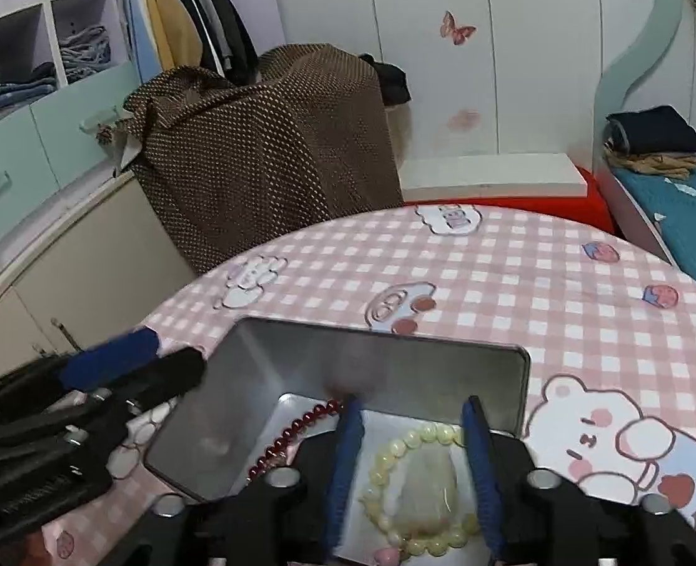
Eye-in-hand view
Prompt: The surface at x=609, y=52 is how far from the camera (centimetres)? Tell me briefly.
Response: Looks like 93.2 centimetres.

Prompt: Of the surface at x=272, y=493 and the surface at x=247, y=391, which sits deeper in the scene? Tell me briefly.
Response: That's the surface at x=247, y=391.

Prompt: Please report the distance between the lens and the surface at x=646, y=301. Answer in centimetres. Tell me briefly.
Response: Roughly 21.2 centimetres.

Prompt: Seen from the camera, which is farther off, the surface at x=433, y=109 or the surface at x=507, y=327? Tell me briefly.
Response: The surface at x=433, y=109 is farther.

Prompt: distance from camera to the surface at x=679, y=220 (centimetres)? Tell me briefly.
Response: Maybe 69.8 centimetres.

Prompt: How much is the distance from the surface at x=646, y=301 to the surface at x=609, y=52 (centimetres)? Tell me briefly.
Response: Somewhere around 128.3 centimetres.

